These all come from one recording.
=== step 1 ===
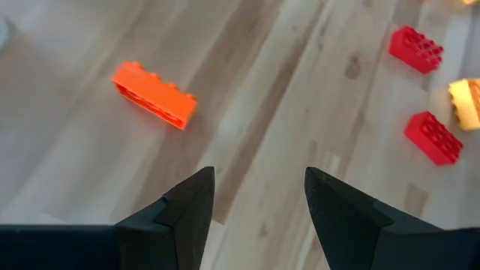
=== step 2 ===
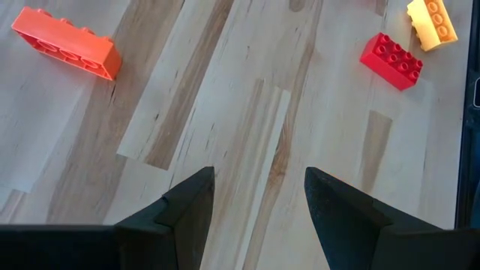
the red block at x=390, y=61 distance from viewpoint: 26.1 cm
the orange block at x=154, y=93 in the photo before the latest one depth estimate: 18.8 cm
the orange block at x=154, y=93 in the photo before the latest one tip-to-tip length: 6.6 cm
